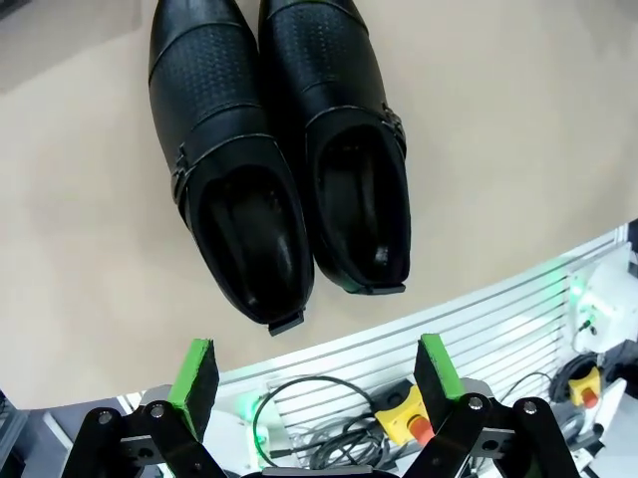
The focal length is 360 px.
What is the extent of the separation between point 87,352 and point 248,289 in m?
0.214

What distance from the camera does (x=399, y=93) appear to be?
0.293 m

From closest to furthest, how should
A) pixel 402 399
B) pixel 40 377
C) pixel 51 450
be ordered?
pixel 40 377, pixel 402 399, pixel 51 450

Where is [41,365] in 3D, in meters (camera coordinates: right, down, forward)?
(-0.294, 0.129, 0.287)

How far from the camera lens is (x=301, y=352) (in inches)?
19.70

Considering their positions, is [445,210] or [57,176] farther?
[445,210]

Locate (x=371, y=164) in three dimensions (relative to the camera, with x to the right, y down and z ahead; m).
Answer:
(0.033, -0.049, 0.219)

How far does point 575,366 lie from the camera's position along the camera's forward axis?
65.0cm

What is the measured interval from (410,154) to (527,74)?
0.176 metres

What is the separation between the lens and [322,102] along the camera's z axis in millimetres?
200

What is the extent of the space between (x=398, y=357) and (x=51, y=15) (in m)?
0.618

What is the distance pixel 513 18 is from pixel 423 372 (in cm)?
37.3

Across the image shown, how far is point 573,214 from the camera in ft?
1.239

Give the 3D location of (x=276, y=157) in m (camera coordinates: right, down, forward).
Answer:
(-0.023, -0.047, 0.192)

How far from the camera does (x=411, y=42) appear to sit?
0.282m

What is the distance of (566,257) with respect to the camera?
56.8 centimetres

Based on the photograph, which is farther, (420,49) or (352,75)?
(420,49)

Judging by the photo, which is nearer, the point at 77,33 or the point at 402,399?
the point at 77,33

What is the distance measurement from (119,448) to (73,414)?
5.935 ft

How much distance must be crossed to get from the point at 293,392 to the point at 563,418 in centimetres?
67.6

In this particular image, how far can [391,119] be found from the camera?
214 mm

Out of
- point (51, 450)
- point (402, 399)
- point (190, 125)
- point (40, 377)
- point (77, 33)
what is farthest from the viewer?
point (51, 450)

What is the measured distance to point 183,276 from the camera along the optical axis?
298 mm
